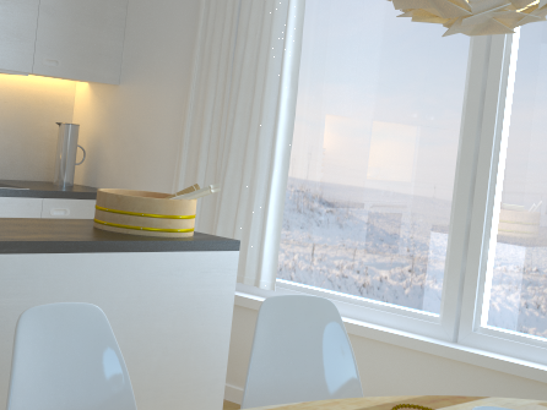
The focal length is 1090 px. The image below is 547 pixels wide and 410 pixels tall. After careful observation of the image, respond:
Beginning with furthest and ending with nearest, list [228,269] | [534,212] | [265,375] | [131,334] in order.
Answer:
[534,212] → [228,269] → [131,334] → [265,375]

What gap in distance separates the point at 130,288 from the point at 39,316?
3.74ft

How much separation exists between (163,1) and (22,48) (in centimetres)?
82

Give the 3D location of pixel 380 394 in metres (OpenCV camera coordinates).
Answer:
(0.48, 0.85, 4.92)

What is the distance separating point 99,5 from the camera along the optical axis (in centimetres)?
597

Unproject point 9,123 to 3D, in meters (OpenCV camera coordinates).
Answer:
(-1.49, -0.46, 6.09)

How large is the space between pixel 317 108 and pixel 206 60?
27.2 inches

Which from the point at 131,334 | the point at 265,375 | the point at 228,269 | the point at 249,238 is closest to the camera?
the point at 265,375

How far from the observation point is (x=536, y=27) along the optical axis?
14.9 feet

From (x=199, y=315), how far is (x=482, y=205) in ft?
4.62

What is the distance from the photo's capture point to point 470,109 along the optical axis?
4710mm

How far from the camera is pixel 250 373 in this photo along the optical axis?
305cm

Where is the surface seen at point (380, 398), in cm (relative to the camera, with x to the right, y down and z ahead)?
(27, 49, 276)

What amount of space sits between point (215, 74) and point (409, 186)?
4.08 feet

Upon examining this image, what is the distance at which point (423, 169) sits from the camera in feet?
16.1

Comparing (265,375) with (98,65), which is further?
(98,65)

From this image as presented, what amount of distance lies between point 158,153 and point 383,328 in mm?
1722

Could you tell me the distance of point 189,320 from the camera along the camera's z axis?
3952 millimetres

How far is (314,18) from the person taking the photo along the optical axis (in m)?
5.34

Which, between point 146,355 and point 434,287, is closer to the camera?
point 146,355

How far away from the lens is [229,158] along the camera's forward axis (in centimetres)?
540

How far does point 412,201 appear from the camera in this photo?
16.2 feet

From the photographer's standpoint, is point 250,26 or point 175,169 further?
point 175,169
